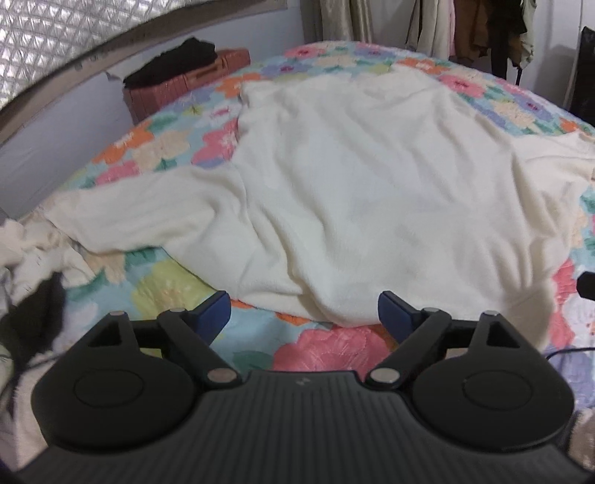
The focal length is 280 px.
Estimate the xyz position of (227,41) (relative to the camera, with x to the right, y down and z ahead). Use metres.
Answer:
(-0.342, -0.880, 1.017)

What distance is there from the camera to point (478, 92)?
582 millimetres

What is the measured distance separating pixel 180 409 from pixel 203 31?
4.261 ft

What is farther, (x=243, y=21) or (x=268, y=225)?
(x=243, y=21)

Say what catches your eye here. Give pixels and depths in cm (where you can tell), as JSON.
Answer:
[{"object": "bed", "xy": [160, 275], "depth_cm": 31.0}, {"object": "quilted window covering", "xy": [44, 40]}, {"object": "pale wall", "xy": [55, 148]}]

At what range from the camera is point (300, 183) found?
0.375m

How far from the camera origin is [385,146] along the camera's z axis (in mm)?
413

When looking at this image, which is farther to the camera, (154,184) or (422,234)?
(154,184)

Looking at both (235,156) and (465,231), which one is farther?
(235,156)

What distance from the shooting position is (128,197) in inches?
16.19

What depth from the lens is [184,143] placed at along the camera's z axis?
20.23 inches

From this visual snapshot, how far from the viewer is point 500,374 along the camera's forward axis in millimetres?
51

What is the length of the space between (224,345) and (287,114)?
0.426 meters

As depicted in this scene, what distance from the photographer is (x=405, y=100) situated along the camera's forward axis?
0.502 meters

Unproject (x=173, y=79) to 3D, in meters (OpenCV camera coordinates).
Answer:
(-0.389, -0.463, 0.676)

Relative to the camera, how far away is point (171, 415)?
0.146 ft

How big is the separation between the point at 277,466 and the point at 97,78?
1121 mm

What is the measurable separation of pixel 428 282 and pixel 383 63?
77.3cm
